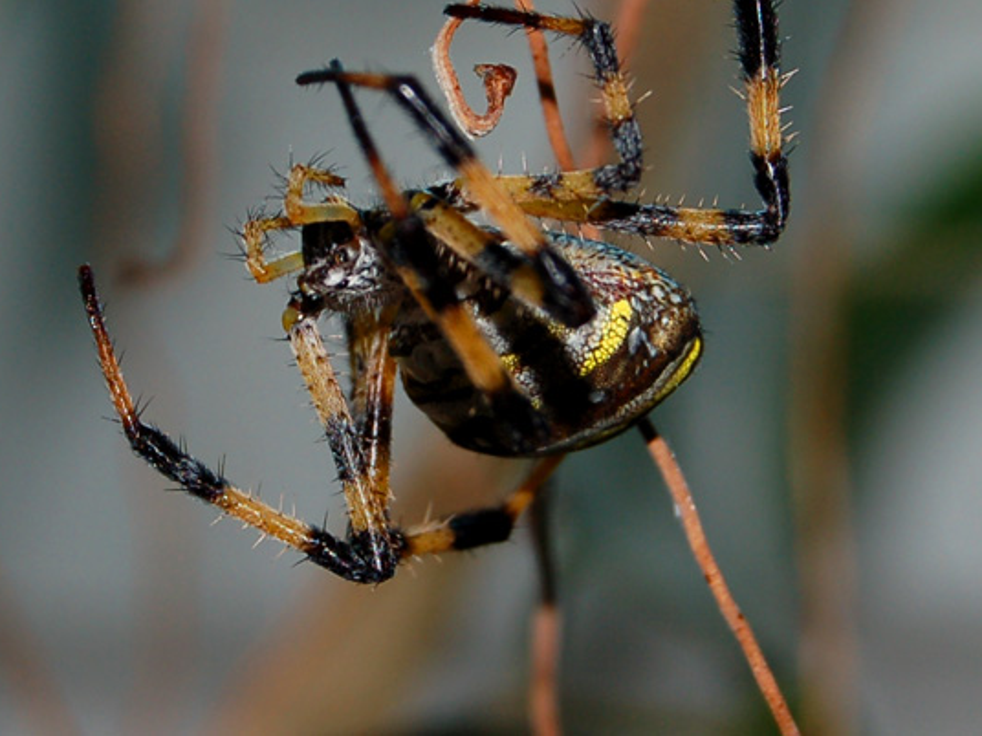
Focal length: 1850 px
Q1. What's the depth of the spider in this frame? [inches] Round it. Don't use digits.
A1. four inches

